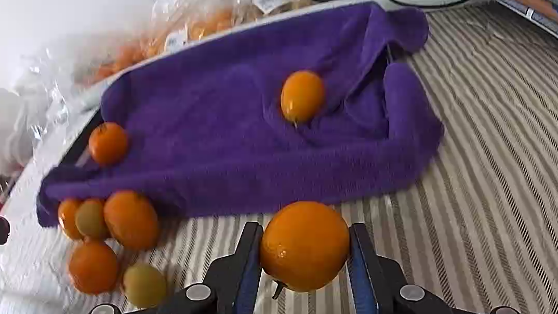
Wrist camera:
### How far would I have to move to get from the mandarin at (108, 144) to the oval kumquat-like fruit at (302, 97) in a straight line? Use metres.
0.193

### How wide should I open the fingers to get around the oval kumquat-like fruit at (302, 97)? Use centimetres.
3.2

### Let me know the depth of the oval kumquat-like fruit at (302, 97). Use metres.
0.219

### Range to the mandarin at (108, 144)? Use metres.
0.265

